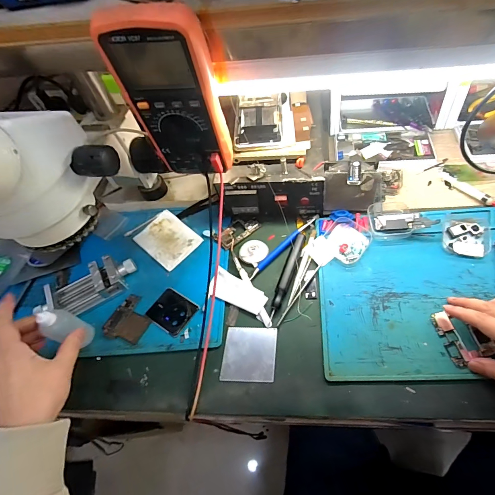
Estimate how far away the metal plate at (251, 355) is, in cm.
40.2
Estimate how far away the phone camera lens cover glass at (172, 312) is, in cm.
44.2
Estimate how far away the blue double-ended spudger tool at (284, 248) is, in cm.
48.1
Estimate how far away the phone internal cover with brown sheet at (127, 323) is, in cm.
43.7
